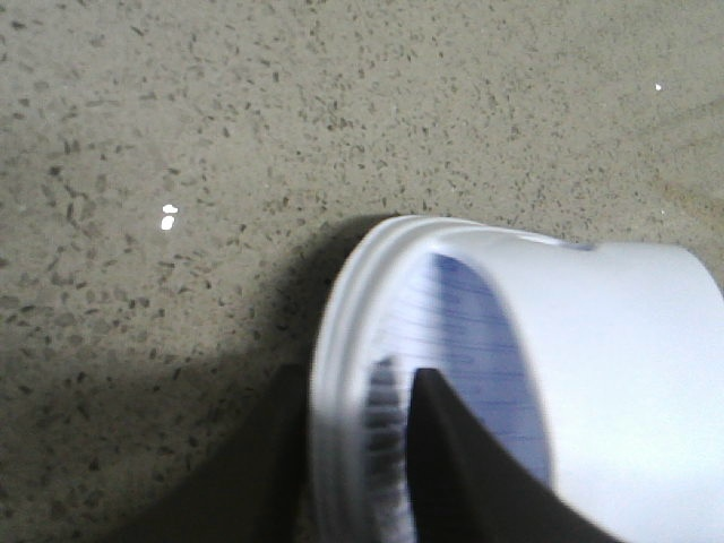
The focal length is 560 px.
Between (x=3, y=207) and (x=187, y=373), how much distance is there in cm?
4.8

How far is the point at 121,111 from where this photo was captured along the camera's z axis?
12.5 cm

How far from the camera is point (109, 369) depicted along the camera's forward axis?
112mm

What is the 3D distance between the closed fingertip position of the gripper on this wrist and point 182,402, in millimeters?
38

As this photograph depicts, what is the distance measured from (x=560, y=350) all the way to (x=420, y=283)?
0.116 feet

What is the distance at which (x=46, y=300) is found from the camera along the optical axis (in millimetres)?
108

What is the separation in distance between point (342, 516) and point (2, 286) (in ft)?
0.250

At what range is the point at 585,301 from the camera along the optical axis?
0.142m

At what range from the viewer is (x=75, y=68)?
12.1cm

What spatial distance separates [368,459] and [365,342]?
0.023 metres

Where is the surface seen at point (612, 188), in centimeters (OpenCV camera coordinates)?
(11.7, -2.8, 26.3)

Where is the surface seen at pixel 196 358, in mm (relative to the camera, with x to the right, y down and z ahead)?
(-37, 24, 123)

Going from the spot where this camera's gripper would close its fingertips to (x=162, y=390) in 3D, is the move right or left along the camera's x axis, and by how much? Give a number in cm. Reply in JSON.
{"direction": "left", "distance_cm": 4.1}

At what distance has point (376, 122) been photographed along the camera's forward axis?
0.573ft

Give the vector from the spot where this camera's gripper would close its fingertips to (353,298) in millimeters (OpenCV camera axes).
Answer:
(-2, -22, 4)

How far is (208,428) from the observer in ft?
0.399

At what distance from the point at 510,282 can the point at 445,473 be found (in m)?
0.064

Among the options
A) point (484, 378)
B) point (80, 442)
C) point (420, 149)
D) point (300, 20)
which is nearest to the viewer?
point (80, 442)

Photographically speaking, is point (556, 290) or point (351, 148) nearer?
point (556, 290)

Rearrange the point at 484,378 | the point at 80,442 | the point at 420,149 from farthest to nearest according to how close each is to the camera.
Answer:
the point at 420,149
the point at 484,378
the point at 80,442

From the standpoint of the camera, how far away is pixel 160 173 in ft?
0.418

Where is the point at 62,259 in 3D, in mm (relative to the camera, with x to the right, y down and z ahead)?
(-59, 2, 111)

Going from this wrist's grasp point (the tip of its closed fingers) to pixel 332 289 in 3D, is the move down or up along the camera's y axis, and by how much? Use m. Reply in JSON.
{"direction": "up", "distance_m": 0.022}

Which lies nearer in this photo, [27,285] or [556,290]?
[27,285]

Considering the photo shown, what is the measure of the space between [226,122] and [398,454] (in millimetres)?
89

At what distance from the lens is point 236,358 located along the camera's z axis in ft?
0.424

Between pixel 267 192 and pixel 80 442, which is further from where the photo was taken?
pixel 267 192
